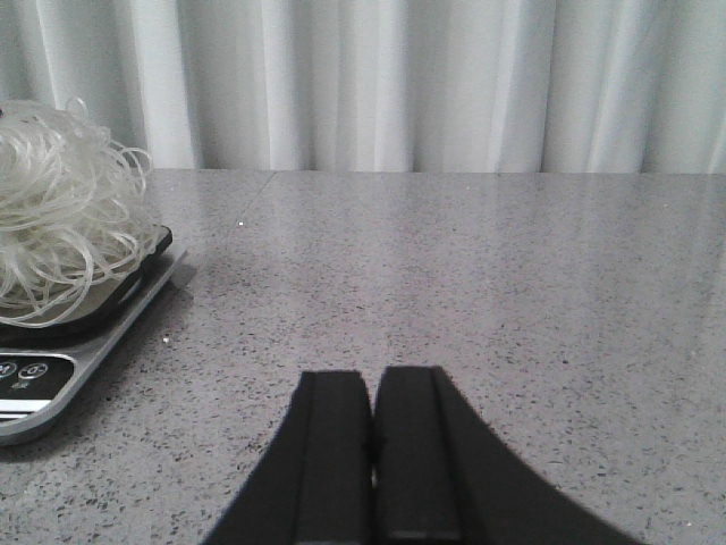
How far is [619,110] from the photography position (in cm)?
65.7

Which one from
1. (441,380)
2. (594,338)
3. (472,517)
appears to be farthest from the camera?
(594,338)

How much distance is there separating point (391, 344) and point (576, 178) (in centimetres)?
43.1

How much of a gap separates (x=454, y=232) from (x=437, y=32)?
296 mm

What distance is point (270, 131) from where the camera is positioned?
690 mm

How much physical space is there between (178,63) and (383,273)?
0.420 metres

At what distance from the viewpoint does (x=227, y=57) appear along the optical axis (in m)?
0.691

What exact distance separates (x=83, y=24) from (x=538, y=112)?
1.814 ft

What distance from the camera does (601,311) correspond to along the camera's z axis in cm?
35.5

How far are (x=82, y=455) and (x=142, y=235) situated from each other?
0.152 metres

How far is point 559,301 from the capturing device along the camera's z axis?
368 millimetres

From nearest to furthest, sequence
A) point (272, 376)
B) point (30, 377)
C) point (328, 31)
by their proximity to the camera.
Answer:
1. point (30, 377)
2. point (272, 376)
3. point (328, 31)

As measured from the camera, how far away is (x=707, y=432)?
0.253 meters

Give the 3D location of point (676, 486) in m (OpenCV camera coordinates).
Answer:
(0.126, 0.090, 0.224)

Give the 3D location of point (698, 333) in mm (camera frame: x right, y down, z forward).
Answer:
(199, 43, 332)

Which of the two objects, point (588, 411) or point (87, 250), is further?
point (87, 250)

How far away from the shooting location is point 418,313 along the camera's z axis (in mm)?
352

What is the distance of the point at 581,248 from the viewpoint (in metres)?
0.454

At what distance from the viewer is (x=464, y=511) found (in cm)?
7.0

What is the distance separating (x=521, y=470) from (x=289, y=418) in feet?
0.118

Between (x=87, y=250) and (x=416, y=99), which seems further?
(x=416, y=99)

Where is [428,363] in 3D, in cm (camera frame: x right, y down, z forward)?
(3.7, 5.6, 30.1)
